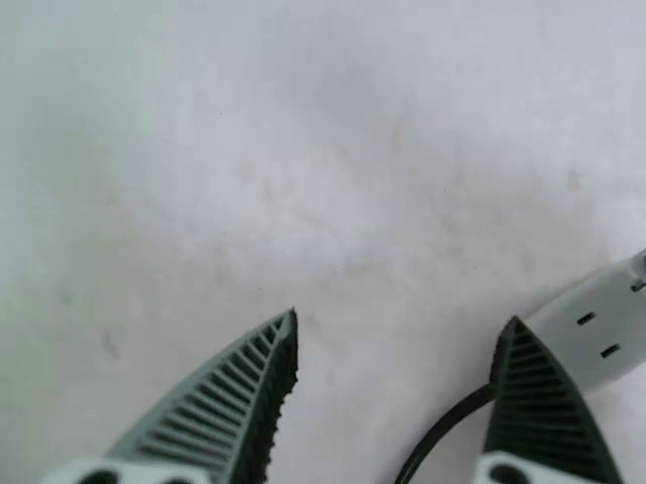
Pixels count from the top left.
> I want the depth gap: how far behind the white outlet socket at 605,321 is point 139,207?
Approx. 2.8 centimetres
